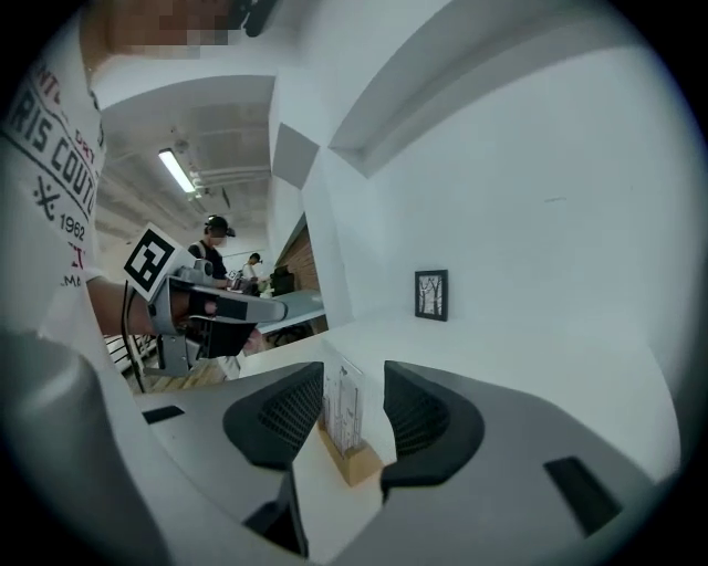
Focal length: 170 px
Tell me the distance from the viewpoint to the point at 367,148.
about 61.1 centimetres
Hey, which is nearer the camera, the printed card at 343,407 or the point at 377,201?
the printed card at 343,407
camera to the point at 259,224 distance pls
about 408.2 centimetres
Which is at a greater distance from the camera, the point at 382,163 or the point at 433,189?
the point at 382,163
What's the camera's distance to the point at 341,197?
about 60.9 centimetres
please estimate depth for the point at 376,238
about 67.7 centimetres
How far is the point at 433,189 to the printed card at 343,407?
about 54.4 centimetres
